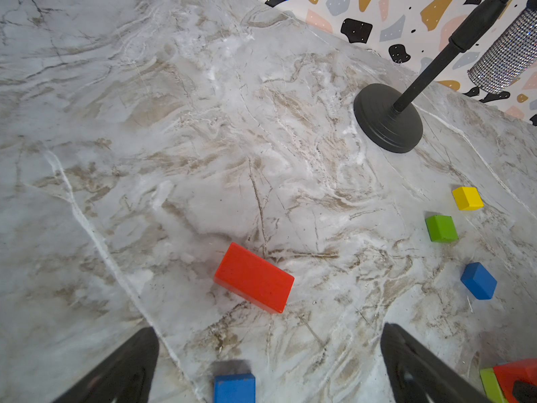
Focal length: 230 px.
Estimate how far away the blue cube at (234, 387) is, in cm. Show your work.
Actual span ≈ 3.0 cm
Edge pixels: (213, 387), (255, 387)
Span in pixels = 255 − 213 = 42 px
Depth = focal length × actual span / span in pixels = 230 × 3.0 / 42 = 16.4 cm
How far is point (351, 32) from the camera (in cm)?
43.0
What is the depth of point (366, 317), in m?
0.230
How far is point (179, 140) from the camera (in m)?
0.239
